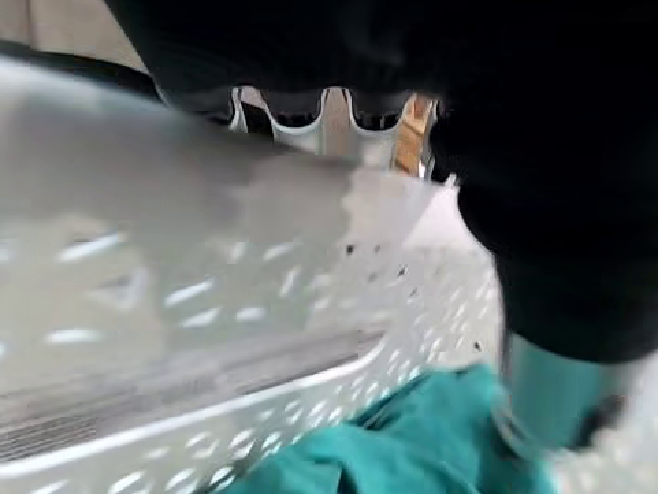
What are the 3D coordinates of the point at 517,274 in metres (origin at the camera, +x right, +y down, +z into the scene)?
(0.036, 0.005, 0.079)

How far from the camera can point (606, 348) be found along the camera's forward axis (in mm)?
81

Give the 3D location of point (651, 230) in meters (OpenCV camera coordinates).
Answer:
(0.046, -0.002, 0.060)

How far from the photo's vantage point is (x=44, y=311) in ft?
0.236

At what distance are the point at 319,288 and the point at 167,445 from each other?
0.191 feet

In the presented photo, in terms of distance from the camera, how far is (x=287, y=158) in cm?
8.7

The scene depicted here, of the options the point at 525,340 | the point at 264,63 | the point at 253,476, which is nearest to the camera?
the point at 264,63

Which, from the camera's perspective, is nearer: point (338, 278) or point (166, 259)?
point (166, 259)

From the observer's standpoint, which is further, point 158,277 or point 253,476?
point 253,476

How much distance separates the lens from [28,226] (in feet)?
0.212

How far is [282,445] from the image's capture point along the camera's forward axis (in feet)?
0.491

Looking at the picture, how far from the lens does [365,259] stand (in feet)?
0.388

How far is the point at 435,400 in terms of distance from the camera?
0.602 feet

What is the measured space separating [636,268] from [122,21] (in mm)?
86

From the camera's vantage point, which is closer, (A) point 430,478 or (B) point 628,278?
(B) point 628,278

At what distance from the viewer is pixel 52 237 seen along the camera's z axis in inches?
2.65

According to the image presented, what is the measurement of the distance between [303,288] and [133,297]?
41 mm

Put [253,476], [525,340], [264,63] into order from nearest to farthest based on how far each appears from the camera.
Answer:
[264,63] → [525,340] → [253,476]

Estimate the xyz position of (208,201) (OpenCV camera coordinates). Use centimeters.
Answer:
(-2.2, -0.8, 8.1)

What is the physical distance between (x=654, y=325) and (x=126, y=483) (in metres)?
0.126

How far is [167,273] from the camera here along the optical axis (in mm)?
83

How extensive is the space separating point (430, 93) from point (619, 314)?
52 mm
